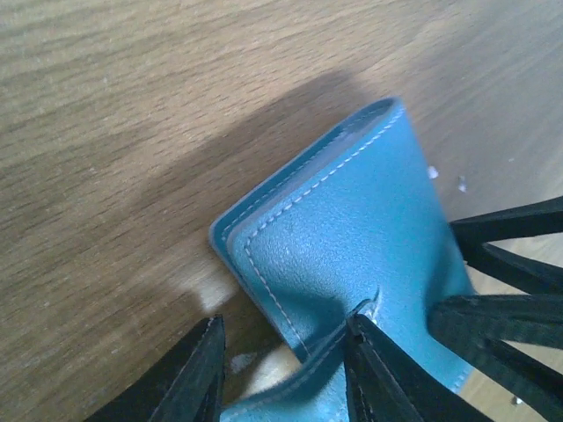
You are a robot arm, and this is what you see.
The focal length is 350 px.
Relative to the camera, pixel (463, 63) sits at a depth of 0.150 meters.
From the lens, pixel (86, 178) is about 0.083 meters away.
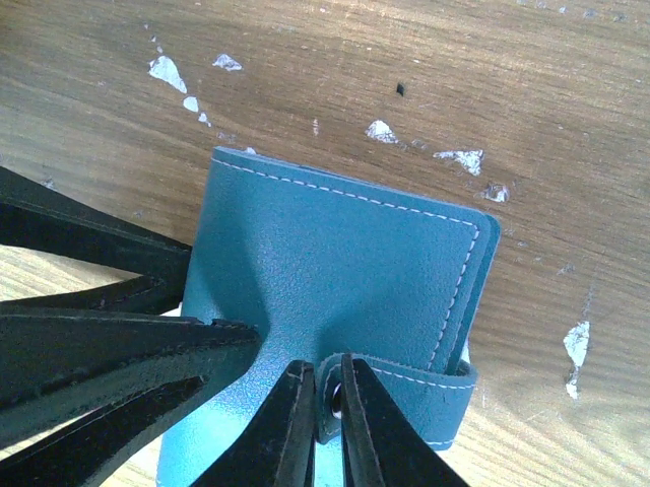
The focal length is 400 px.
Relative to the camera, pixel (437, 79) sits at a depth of 0.107 meters.
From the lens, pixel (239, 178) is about 0.100 meters away.
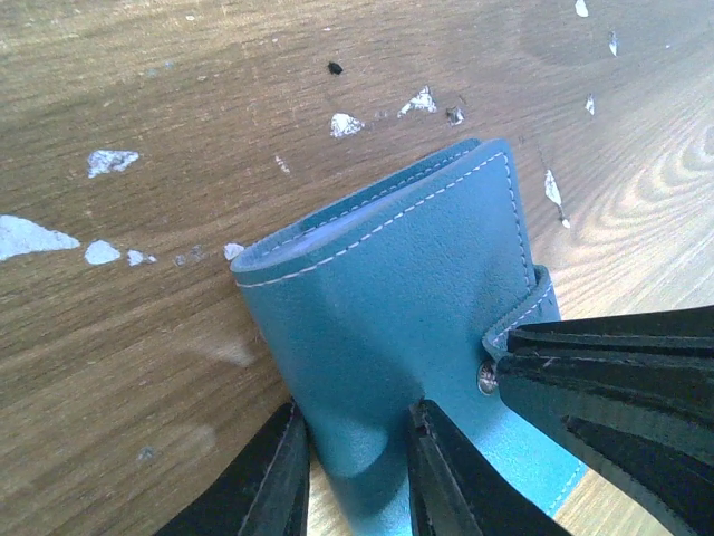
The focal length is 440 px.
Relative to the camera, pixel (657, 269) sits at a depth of 0.190 meters.
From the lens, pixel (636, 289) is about 0.181 meters away.
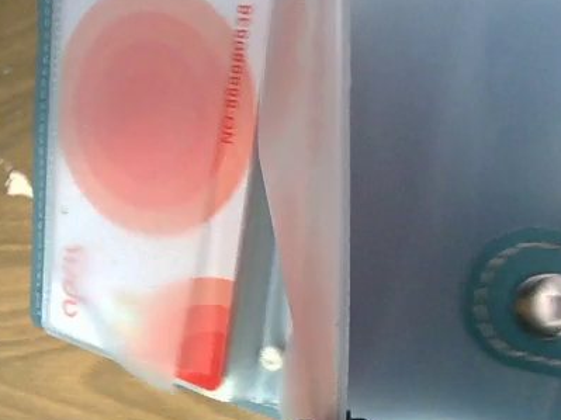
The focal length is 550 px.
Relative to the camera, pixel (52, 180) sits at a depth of 0.141 meters.
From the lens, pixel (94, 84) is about 0.131 meters away.
